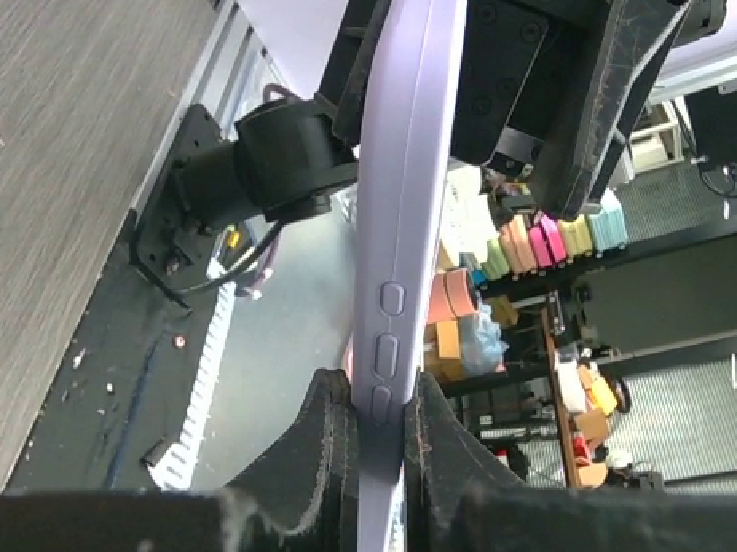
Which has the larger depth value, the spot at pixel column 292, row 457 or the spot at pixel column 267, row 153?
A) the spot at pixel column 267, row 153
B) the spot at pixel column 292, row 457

A

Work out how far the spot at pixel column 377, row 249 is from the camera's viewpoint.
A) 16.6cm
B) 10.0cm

B

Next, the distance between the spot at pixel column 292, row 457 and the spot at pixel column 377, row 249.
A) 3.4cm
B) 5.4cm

A

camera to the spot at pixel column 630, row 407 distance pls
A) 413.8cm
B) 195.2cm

A

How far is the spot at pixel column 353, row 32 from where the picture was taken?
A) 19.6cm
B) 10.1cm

A

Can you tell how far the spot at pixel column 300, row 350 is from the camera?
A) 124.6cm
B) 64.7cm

B

